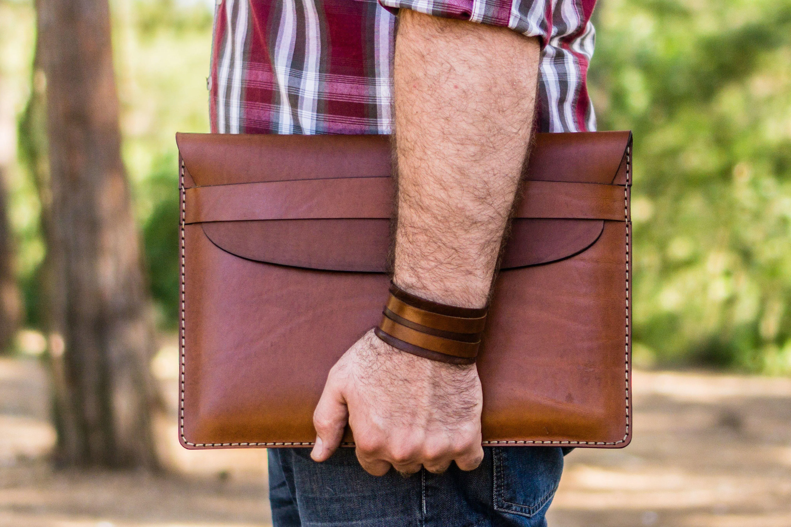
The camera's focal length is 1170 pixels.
How far does the brown leather bracelet extend at its longest? Round it. Roughly 7 cm
Any idea how wide the brown leather bracelet is? Round it. Roughly 4 cm
I'd like the real length of the brown leather laptop sleeve near (334, 287), please. Round it. Roughly 34 cm
How much distance separates the camera from the brown leather bracelet? Round it. Roughly 84 cm
what depth is the brown leather laptop sleeve near (334, 287) at
Round it. Roughly 90 cm
